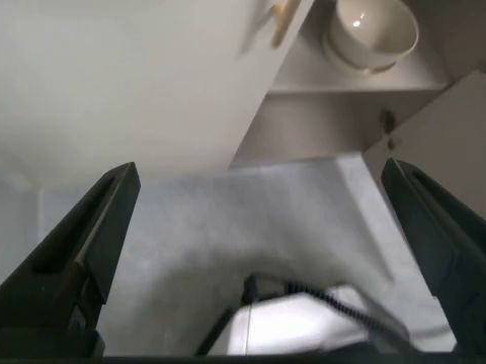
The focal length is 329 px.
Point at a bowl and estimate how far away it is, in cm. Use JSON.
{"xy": [376, 29], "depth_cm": 56.2}
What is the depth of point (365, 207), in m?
0.960
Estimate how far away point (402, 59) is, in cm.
60.0
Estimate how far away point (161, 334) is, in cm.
73.2
